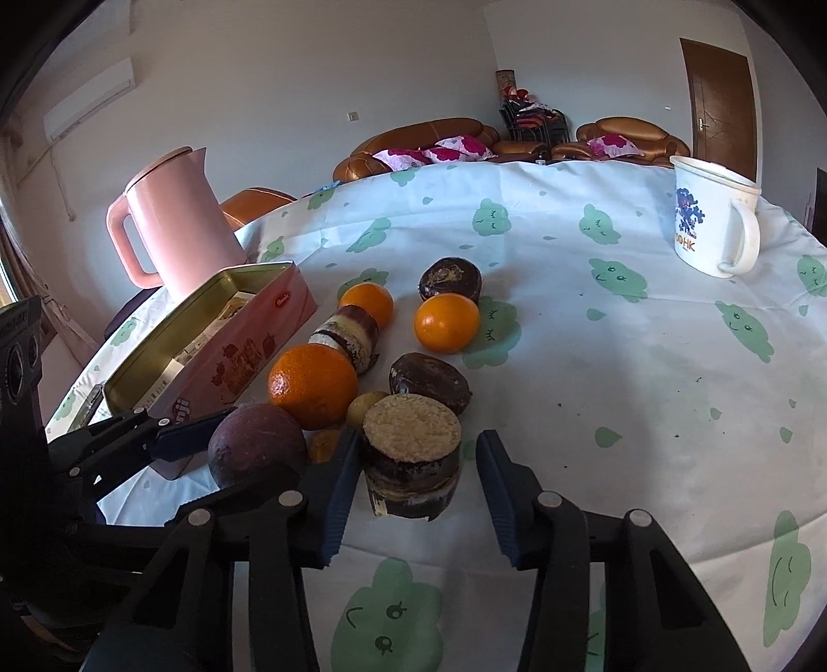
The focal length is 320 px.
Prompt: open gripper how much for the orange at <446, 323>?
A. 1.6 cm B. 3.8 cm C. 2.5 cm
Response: B.

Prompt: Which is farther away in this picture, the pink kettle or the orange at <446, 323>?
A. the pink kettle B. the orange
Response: A.

